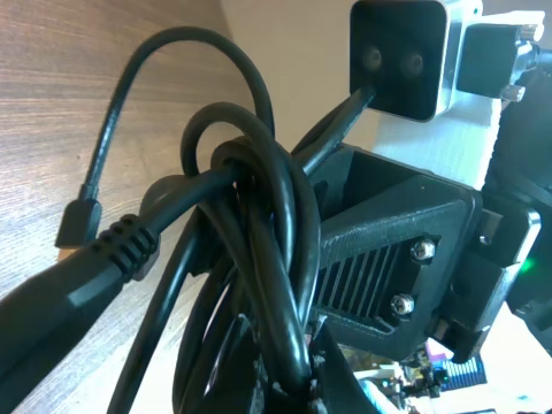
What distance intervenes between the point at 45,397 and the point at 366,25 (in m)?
0.321

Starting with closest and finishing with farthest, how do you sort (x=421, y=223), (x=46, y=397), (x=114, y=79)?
1. (x=421, y=223)
2. (x=46, y=397)
3. (x=114, y=79)

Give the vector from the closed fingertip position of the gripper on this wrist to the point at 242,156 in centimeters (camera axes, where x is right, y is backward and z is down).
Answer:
(-1.1, 0.0, -4.7)

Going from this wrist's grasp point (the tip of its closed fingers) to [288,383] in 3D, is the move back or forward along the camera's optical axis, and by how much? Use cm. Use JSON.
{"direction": "back", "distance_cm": 2.4}

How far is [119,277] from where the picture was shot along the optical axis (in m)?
0.083

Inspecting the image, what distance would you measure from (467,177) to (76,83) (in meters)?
0.376

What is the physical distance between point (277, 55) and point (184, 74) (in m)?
0.301

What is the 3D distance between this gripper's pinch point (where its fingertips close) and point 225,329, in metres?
0.016

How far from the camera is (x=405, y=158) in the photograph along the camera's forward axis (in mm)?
155

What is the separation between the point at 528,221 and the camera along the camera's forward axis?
0.126 metres

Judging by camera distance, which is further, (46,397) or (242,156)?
(46,397)

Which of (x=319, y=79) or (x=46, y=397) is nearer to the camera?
(x=46, y=397)

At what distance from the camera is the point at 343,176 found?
136 millimetres

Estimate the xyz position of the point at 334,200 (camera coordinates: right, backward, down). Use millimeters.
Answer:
(21, -134, -2)

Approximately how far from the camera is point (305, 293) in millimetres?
85

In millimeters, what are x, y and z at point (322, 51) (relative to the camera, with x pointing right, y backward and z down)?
(100, -792, -333)

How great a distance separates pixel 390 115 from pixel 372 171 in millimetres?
30

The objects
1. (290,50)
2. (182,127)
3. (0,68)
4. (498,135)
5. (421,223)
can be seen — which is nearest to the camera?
(421,223)

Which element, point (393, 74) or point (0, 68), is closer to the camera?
point (393, 74)

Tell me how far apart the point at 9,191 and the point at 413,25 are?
302mm

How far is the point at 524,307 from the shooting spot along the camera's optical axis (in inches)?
7.95

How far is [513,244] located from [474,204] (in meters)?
0.022

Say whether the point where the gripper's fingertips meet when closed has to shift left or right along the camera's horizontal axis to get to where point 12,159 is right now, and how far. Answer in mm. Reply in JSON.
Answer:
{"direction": "left", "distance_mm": 209}

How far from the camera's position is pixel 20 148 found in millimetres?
305

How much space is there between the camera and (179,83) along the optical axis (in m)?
0.569

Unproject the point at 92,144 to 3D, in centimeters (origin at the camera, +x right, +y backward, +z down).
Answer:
(-18.3, -37.9, -6.3)

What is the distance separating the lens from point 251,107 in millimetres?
842
